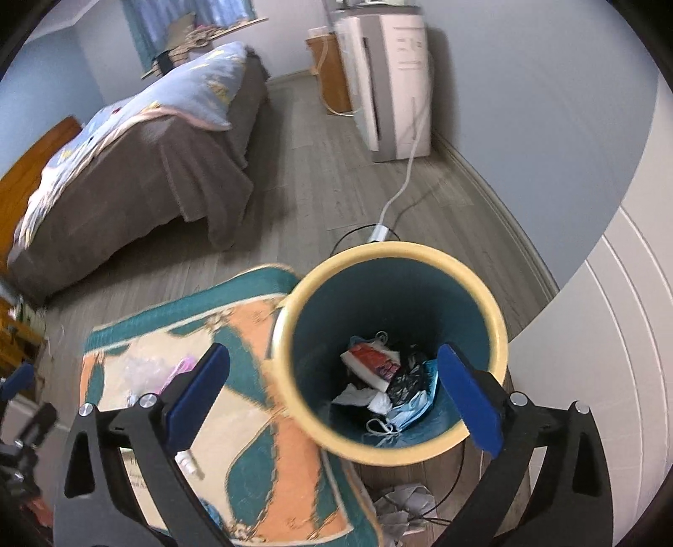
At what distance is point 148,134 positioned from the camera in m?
0.498

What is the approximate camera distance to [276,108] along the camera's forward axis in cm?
159.6

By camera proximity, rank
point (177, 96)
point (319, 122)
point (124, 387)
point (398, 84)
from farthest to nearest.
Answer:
1. point (319, 122)
2. point (398, 84)
3. point (177, 96)
4. point (124, 387)

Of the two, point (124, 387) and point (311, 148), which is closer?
point (124, 387)

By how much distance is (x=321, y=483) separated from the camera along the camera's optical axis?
21.1 centimetres

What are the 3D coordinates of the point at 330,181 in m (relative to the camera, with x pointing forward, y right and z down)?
(0.887, -0.009, -0.335)

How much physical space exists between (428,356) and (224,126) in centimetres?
78.3

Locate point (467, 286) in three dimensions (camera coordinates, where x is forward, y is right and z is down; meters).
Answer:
(0.283, 0.163, 0.014)

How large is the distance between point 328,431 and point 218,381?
0.166 meters

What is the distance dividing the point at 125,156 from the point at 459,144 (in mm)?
1071

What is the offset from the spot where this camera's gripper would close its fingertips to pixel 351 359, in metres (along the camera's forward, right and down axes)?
(0.303, 0.031, 0.110)

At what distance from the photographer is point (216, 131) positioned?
675 millimetres

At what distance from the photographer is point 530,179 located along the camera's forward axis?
436mm

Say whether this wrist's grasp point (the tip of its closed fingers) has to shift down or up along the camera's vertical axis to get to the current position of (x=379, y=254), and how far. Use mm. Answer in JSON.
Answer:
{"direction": "up", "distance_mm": 63}

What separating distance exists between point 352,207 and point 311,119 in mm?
890

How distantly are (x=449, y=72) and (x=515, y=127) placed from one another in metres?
0.347

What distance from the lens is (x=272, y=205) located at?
2.859 ft

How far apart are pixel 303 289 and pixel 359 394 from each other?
8.02 inches

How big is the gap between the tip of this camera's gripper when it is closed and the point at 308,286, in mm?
187

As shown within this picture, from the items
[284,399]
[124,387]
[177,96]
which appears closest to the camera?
[284,399]

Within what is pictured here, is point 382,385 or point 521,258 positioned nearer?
point 382,385

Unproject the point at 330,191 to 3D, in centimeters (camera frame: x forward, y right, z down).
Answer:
(85.2, -0.8, -28.6)

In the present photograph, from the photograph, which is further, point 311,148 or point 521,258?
point 311,148

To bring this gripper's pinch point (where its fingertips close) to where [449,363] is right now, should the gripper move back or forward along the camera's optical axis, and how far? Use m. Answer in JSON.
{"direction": "back", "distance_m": 0.033}

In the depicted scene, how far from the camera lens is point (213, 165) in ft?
2.219

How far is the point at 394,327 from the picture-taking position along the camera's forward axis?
46.2cm

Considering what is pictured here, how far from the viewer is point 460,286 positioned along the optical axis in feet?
0.964
